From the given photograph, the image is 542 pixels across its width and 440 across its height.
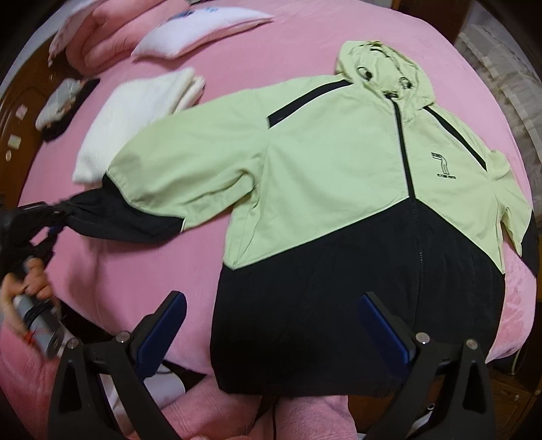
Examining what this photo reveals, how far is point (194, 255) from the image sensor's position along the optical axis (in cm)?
26.5

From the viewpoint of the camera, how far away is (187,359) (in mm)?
240

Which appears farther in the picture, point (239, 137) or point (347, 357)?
point (239, 137)

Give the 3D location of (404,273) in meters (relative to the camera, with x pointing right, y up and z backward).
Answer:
(0.182, -0.055, -0.237)

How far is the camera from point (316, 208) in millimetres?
268

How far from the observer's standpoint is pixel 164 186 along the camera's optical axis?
10.31 inches

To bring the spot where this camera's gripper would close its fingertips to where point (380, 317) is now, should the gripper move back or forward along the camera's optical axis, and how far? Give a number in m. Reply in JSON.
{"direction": "back", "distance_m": 0.047}

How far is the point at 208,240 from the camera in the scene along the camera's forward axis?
268mm

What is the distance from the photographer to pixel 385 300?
23.4 cm

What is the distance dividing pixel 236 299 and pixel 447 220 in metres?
0.350

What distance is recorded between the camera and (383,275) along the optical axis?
0.792 ft

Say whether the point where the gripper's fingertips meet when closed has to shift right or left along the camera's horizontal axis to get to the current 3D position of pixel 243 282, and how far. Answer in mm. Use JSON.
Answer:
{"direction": "left", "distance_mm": 36}

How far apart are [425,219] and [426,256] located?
0.058 metres

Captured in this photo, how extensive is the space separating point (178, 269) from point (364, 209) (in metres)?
0.268

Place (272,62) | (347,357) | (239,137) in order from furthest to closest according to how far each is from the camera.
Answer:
(272,62)
(239,137)
(347,357)

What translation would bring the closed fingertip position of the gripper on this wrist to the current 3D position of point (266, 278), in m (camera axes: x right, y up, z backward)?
(-0.006, -0.020, -0.127)

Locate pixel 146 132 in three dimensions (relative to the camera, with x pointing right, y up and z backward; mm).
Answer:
(-197, 159, -259)

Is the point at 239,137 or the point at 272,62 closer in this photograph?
the point at 239,137

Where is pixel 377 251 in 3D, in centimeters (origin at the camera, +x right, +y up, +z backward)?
(14.2, -2.4, -24.9)

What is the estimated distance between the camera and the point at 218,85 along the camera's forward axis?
0.346 meters

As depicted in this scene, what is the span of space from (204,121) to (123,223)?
210mm

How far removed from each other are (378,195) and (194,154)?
26.9cm

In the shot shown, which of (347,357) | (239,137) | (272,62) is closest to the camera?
(347,357)

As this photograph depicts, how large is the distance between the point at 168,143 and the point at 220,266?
0.653ft

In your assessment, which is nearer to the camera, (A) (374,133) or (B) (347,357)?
(B) (347,357)

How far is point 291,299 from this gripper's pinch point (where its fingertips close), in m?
0.130

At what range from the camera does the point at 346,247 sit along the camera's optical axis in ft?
0.837
